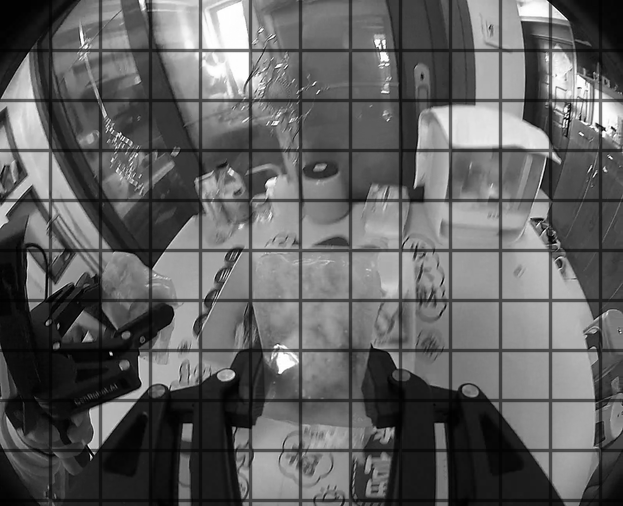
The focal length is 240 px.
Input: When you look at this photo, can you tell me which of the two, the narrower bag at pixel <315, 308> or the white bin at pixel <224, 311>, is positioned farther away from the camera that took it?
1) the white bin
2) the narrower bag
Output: 1
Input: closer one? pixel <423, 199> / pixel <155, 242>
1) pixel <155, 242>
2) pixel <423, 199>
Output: 2
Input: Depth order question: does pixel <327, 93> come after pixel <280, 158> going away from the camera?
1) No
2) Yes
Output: 1
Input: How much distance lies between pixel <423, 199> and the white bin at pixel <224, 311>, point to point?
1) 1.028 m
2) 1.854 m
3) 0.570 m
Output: 3
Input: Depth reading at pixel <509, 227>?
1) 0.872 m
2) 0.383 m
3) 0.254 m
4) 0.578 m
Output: 2
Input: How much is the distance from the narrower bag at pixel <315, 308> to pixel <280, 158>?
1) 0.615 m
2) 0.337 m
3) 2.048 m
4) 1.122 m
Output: 1
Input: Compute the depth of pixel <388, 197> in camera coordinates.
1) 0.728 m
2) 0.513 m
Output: 2
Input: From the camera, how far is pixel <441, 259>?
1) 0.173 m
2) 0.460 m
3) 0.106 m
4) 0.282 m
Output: 2
